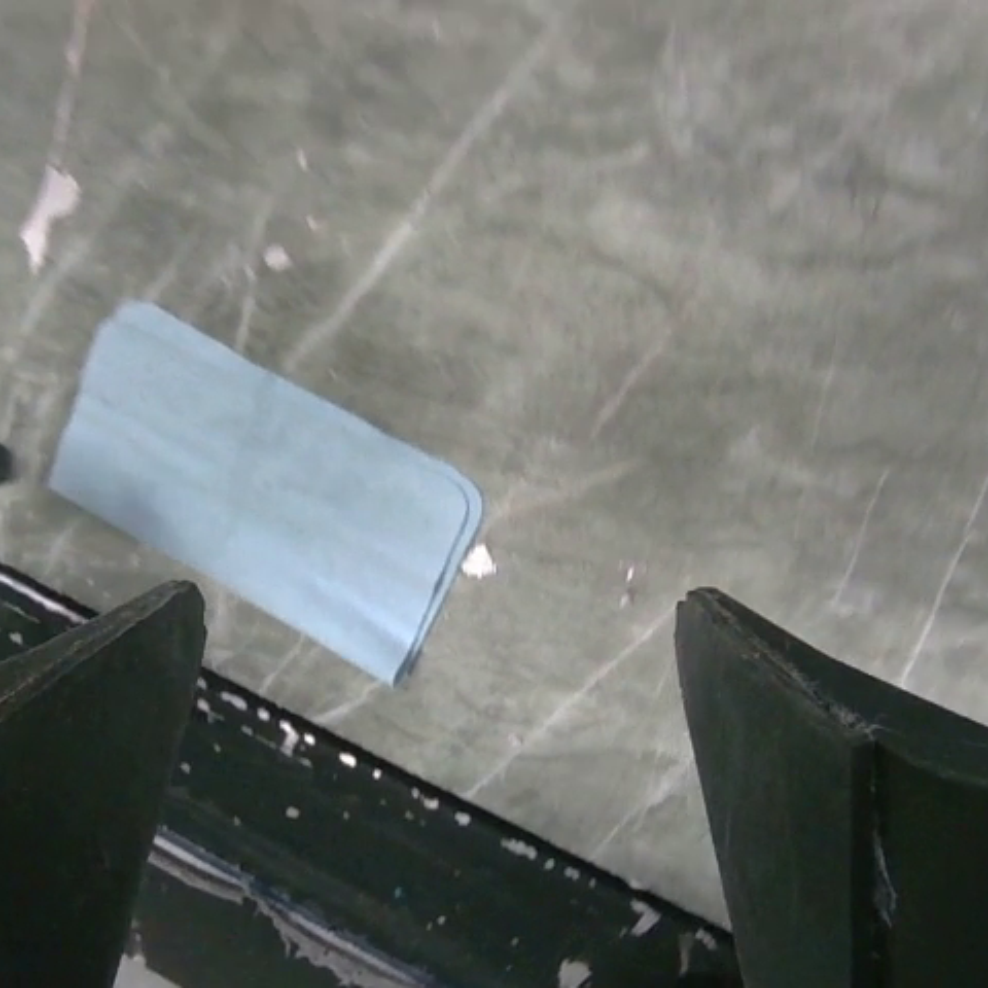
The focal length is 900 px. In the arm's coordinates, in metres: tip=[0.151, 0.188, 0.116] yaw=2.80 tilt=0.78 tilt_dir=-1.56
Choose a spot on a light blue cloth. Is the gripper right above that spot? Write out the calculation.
Light blue cloth: at (210, 457)
Where the gripper would land: (578, 503)
Offset right in the image ~ -0.117 m
Offset up in the image ~ 0.009 m
Image right, in the arm's axes = (cos(yaw), sin(yaw)) = (cos(2.80), sin(2.80)) = (-0.942, 0.335)
Image up, in the arm's axes = (-sin(yaw), cos(yaw)) = (-0.335, -0.942)
Move = offset right * image right + offset up * image up = -0.117 * (-0.942, 0.335) + 0.009 * (-0.335, -0.942) = (0.107, -0.048) m
New position = tip + move = (0.151, 0.188) + (0.107, -0.048) = (0.258, 0.140) m
Distance to move = sqrt(0.107**2 + (-0.048)**2) = 0.117 m
Lined up (within 0.02 m)? 0.117 >= 0.02, so no
